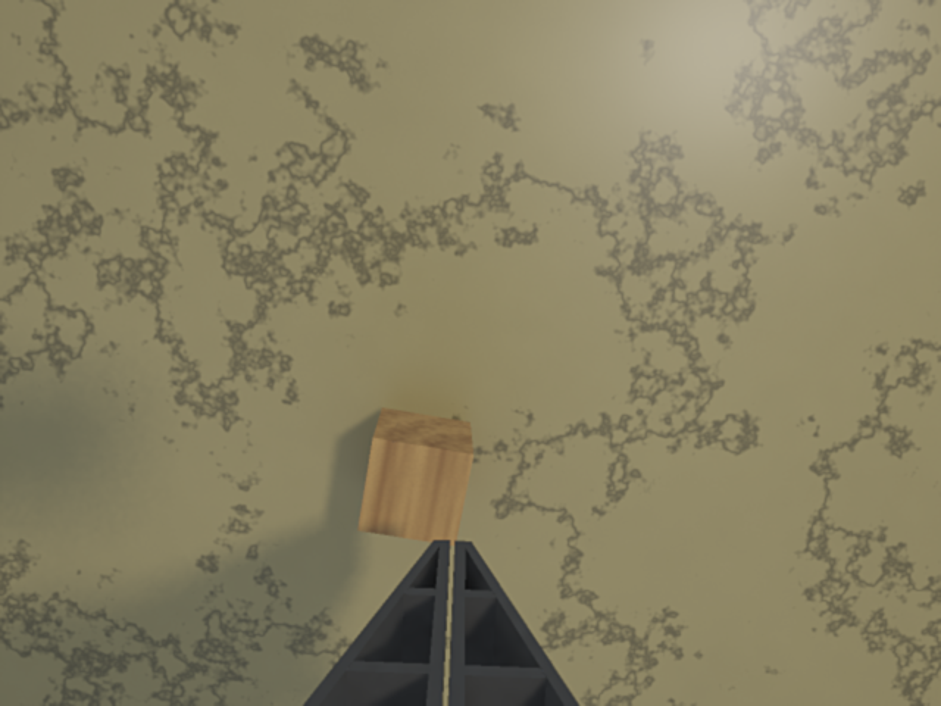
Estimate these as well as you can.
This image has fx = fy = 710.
Along the gripper frame's vertical axis, how far is the block from where the gripper points? [millimeters]
up 9 millimetres
Euclidean distance, fingertips → the spot at x=252, y=697? [millimeters]
125 millimetres
the spot at x=591, y=178 relative to the jaws, all three axes please
[millimeters]
right 40 millimetres; up 90 millimetres; forward 66 millimetres
Along the direction of approach, how far does the block lie ahead of the tips? [millimeters]
36 millimetres
Is the block left or right of the robot hand?
left
How far must I push the gripper forward so the fingertips line up with the spot at x=22, y=497? [millimeters]
60 millimetres
Tell me which way, left or right, the TCP should go for the spot at x=22, y=497.
left
